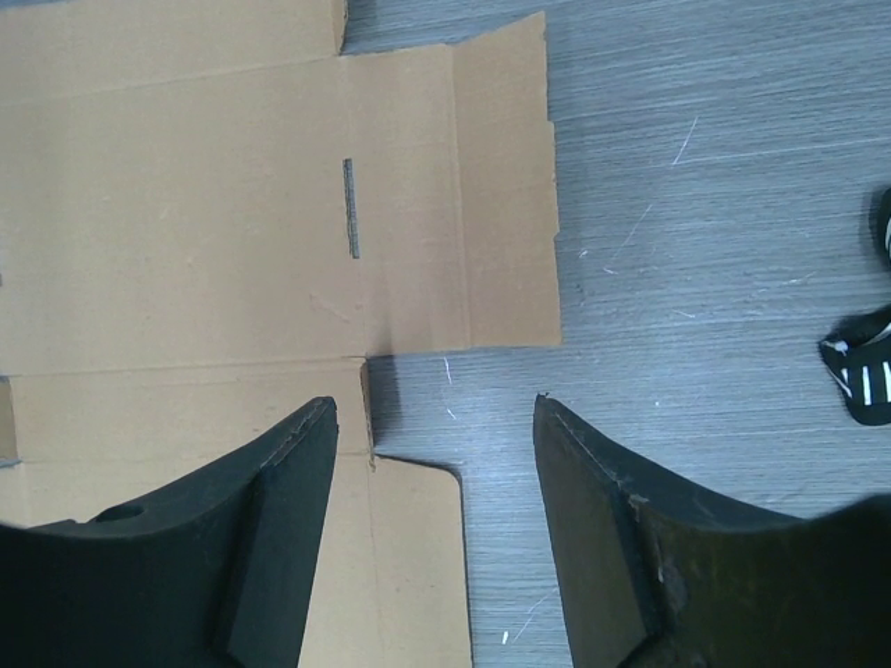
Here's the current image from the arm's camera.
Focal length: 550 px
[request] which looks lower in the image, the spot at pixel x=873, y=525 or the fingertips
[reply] In the image, the spot at pixel x=873, y=525 appears lower than the fingertips.
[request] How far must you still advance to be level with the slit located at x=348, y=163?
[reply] Roughly 210 mm ahead of the tips.
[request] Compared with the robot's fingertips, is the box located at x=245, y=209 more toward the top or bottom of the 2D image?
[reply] The box located at x=245, y=209 is nearer the top of the 2D image than the robot's fingertips.
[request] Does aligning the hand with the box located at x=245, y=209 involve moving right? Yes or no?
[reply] No.
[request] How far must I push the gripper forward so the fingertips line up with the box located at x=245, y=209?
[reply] Around 198 mm to go.
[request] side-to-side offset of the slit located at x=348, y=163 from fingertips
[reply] Close to 52 mm to the left.
